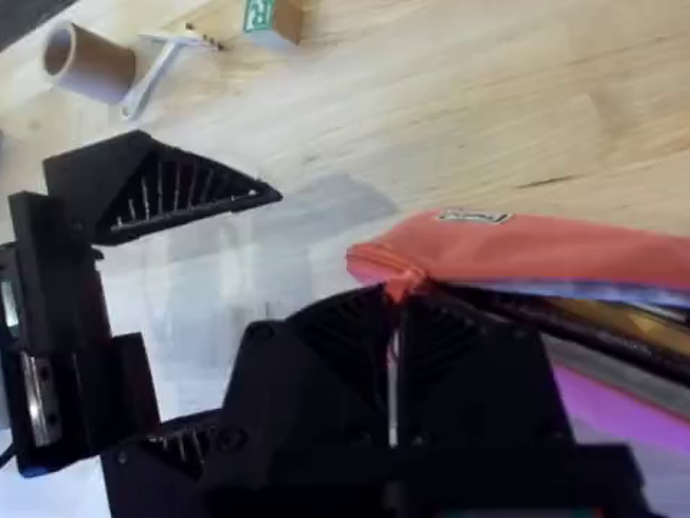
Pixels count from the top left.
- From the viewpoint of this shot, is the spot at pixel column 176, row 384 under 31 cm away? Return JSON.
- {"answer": false}
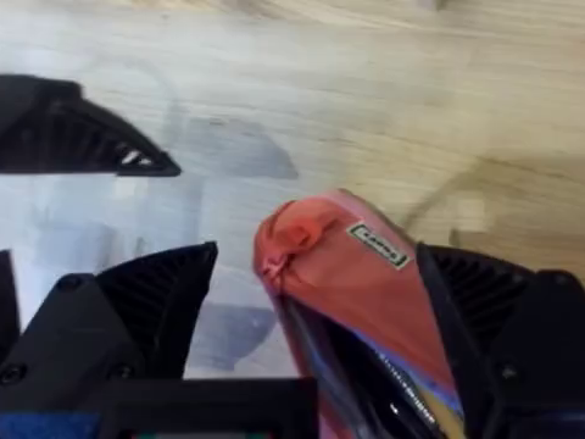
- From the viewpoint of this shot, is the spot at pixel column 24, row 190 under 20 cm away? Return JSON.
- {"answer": false}
